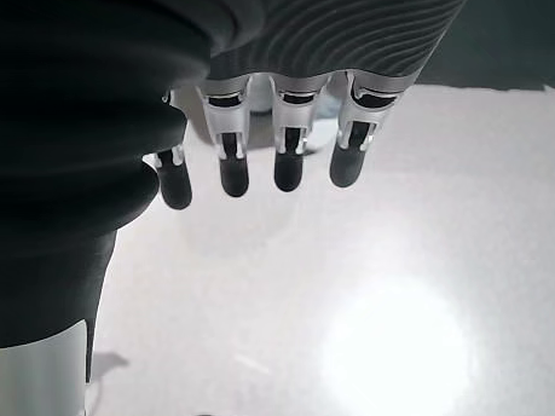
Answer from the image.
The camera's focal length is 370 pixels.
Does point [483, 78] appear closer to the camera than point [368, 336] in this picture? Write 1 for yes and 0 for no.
0
